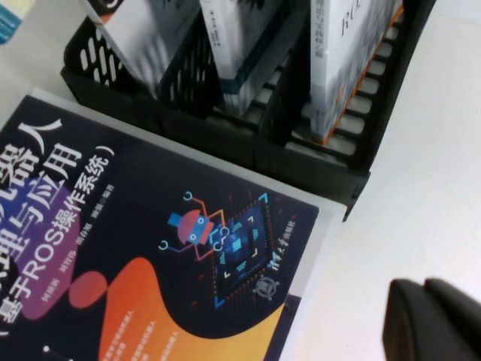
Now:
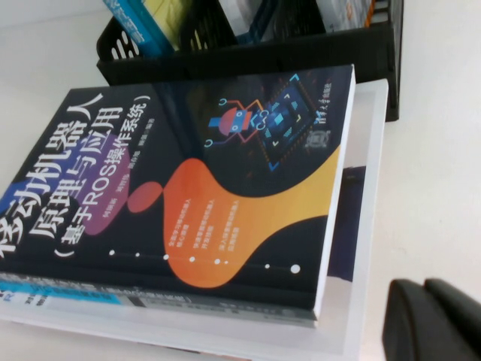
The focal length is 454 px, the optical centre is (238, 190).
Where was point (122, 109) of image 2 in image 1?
[80, 155]
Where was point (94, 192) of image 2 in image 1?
[36, 261]
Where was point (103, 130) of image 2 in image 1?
[56, 177]
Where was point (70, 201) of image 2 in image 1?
[9, 264]
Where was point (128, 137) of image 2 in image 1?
[82, 199]
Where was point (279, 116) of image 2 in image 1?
[237, 242]
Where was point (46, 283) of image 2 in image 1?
out of view
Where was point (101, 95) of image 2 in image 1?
[59, 122]
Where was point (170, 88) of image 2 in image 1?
[138, 150]
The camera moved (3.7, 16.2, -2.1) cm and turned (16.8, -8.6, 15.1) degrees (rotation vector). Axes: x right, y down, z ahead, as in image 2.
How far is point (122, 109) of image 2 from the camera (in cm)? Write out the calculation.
In image 1: (80, 155)
Lens distortion: small
With the camera's turn undone = (80, 155) rotated by (-16.8, 8.6, -15.1) degrees = (163, 321)
Parallax in y = 321 − 109 = 212 px
Pixels from centre = 321 − 190 = 131 px
Depth = (focal length × move down − pixels from centre × move ahead) ÷ parallax = (454 × 16.2 − 131 × (-2.1)) ÷ 212 = (7354.8 − (-275.1)) ÷ 212 = 7629.9 ÷ 212 = 36.0 cm
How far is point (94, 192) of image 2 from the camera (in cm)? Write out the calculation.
In image 1: (36, 261)
Lens distortion: small
With the camera's turn undone = (36, 261) rotated by (-16.8, 8.6, -15.1) degrees = (140, 446)
Parallax in y = 446 − 192 = 254 px
Pixels from centre = 446 − 190 = 256 px
Depth = (focal length × move down − pixels from centre × move ahead) ÷ parallax = (454 × 16.2 − 256 × (-2.1)) ÷ 254 = (7354.8 − (-537.6)) ÷ 254 = 7892.4 ÷ 254 = 31.1 cm
